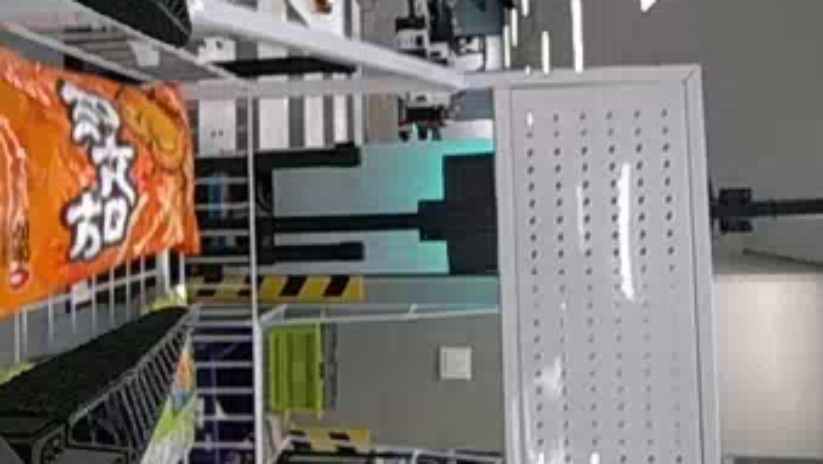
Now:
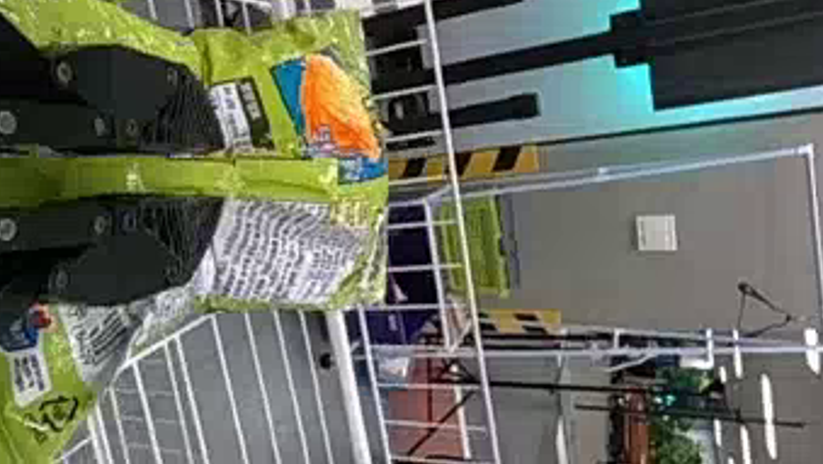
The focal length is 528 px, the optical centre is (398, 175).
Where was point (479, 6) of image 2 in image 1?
[325, 162]
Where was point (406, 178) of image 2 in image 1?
[243, 295]
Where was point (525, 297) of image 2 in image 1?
[339, 418]
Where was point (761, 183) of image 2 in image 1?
hidden
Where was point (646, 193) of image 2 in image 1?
[450, 328]
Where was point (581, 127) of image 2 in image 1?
[402, 266]
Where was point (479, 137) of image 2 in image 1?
[313, 268]
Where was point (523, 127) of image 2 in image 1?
[354, 260]
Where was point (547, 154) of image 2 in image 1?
[371, 286]
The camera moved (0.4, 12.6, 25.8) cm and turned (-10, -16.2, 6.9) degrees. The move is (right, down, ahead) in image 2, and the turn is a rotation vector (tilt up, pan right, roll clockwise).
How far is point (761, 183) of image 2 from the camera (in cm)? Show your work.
Match in image 1: hidden, so can't triangulate
Depth ≈ 168.3 cm
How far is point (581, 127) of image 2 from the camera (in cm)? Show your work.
Match in image 1: (402, 266)
Lens distortion: small
With the camera's turn undone = (402, 266) rotated by (10, 16.2, -6.9) degrees = (560, 164)
Parallax in y = 164 − 127 = 37 px
Pixels from centre = 164 − 175 = -11 px
Depth = (focal length × move down − pixels from centre × move ahead) ÷ parallax = (528 × 12.6 − (-11) × 25.8) ÷ 37 = (6652.8 − (-283.8)) ÷ 37 = 6936.6 ÷ 37 = 187.5 cm
